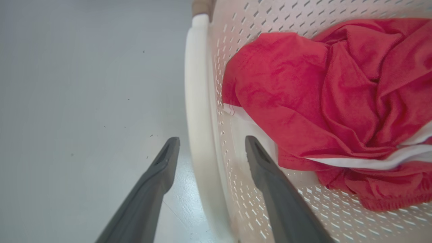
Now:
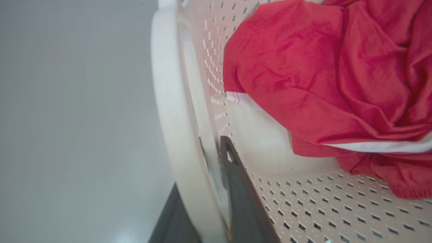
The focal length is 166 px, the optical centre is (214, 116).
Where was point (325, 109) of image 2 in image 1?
moved
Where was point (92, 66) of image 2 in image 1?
[44, 140]
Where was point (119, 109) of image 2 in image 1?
[80, 216]
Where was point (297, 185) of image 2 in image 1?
out of view
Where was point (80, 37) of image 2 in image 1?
[32, 91]
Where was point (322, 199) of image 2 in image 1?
out of view
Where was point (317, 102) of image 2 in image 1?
moved
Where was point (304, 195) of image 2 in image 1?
out of view
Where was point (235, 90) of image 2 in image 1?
moved
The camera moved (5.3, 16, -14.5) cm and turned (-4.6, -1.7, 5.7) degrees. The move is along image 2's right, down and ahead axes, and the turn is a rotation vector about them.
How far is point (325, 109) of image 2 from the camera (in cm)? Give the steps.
In image 1: it moved, so can't triangulate
Estimated depth ≈ 15.7 cm
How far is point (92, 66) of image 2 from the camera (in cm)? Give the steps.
In image 1: (44, 140)
Lens distortion: too large to triangulate
Estimated depth ≈ 38.8 cm
